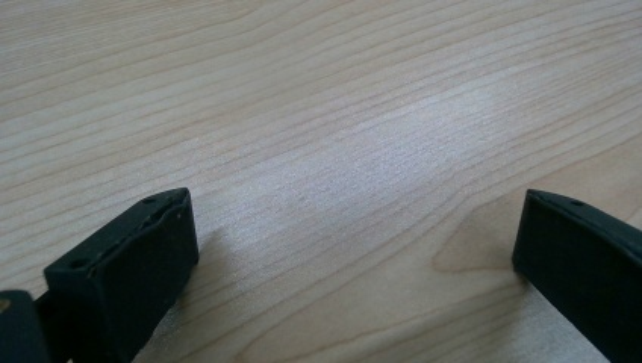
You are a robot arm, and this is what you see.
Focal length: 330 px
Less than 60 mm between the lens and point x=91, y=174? No
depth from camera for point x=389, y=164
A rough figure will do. 11 cm
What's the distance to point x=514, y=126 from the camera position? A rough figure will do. 12 cm
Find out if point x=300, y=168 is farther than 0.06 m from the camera Yes
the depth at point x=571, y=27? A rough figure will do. 14 cm
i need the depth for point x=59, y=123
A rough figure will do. 12 cm
